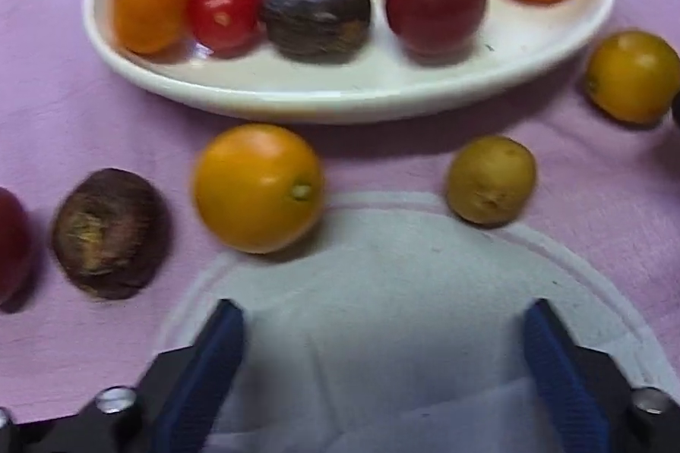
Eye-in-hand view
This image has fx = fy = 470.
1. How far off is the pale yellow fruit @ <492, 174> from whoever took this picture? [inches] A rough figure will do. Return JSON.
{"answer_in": 5}
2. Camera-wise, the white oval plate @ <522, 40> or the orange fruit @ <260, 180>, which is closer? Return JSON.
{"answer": "orange fruit"}
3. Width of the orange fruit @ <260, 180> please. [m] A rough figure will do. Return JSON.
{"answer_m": 0.04}
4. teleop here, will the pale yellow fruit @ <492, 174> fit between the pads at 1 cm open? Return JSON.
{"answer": false}
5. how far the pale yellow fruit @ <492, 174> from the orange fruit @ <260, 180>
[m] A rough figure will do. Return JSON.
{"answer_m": 0.06}
